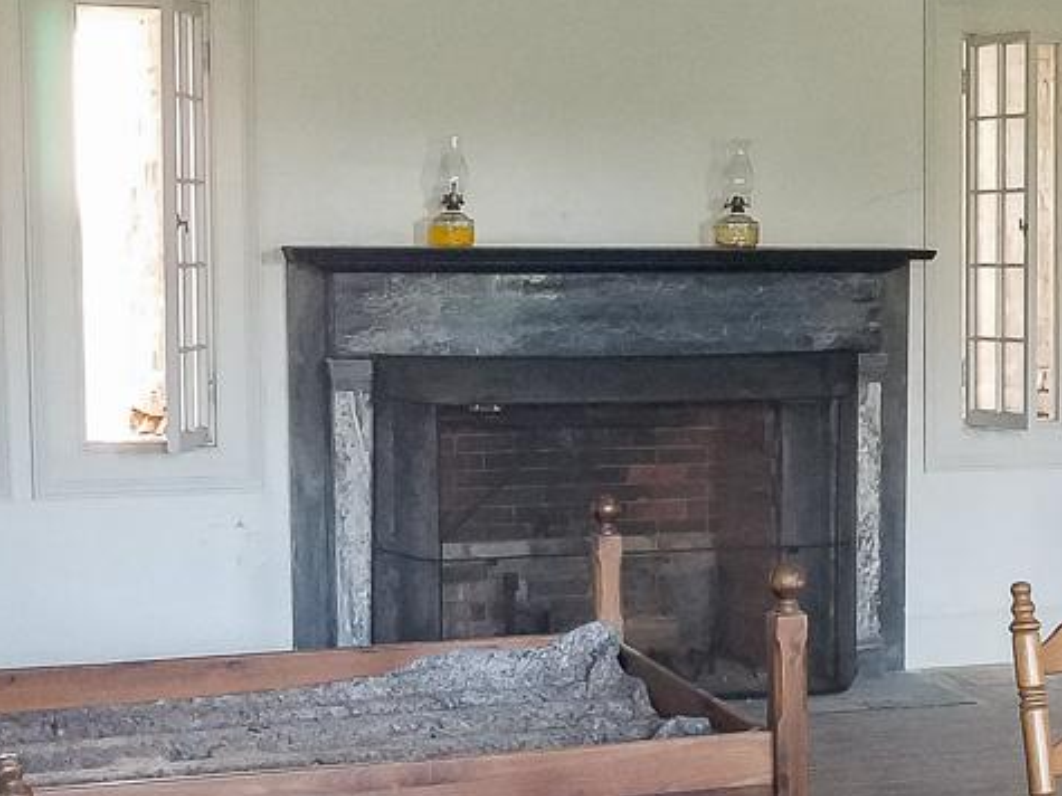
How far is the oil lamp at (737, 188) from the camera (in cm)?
742.2
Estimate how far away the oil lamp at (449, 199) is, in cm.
703.9
